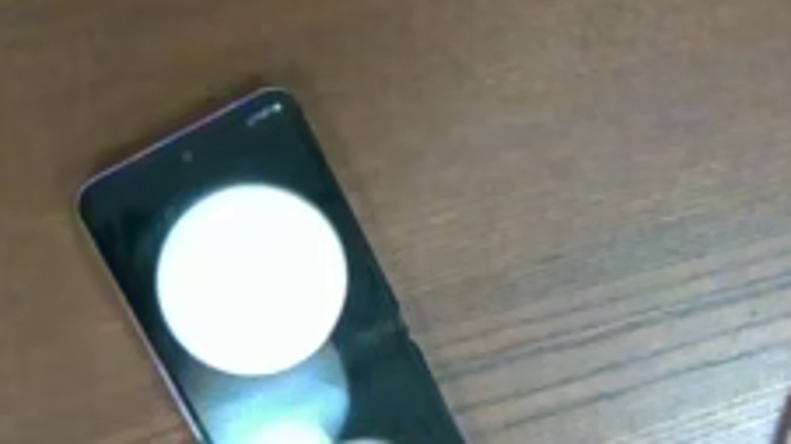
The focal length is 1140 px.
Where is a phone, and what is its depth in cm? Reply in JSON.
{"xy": [218, 222], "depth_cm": 32.8}
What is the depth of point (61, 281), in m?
0.330
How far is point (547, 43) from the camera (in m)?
0.351
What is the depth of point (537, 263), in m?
0.356
